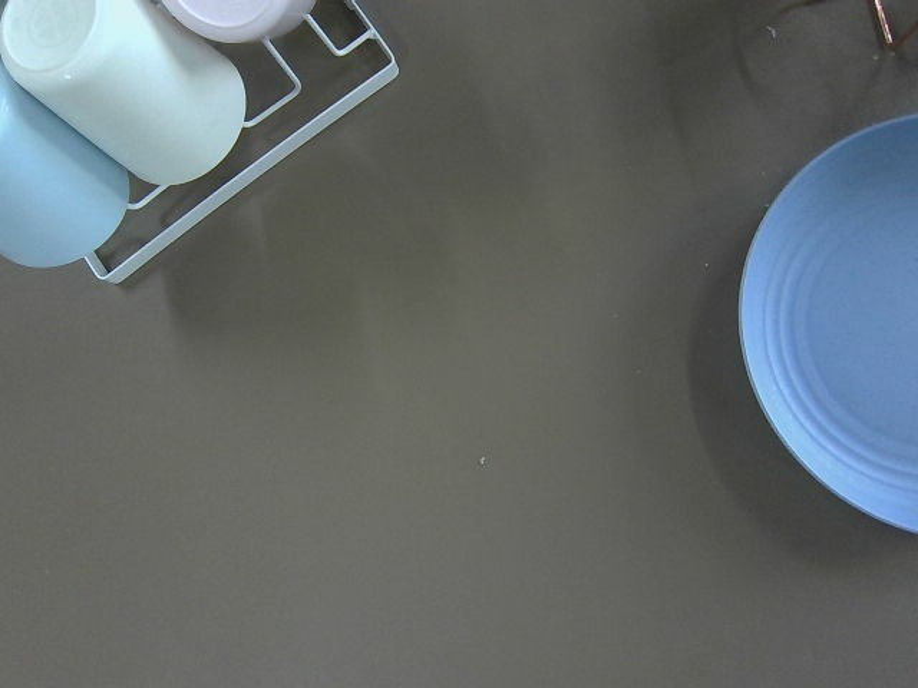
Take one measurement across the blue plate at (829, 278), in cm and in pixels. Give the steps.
True size: about 18.0 cm
Opposite edges: (829, 149), (829, 488)
Size in pixels = 488 - 149 = 339 px
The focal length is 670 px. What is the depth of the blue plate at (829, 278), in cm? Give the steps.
Depth = focal length * true size / size in pixels = 670 * 18.0 / 339 = 35.6 cm
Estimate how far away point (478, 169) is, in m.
0.406
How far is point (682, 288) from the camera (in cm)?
38.7
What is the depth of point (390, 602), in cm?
38.7
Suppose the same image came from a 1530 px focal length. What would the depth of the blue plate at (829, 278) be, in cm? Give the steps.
Depth = focal length * true size / size in pixels = 1530 * 18.0 / 339 = 81.2 cm
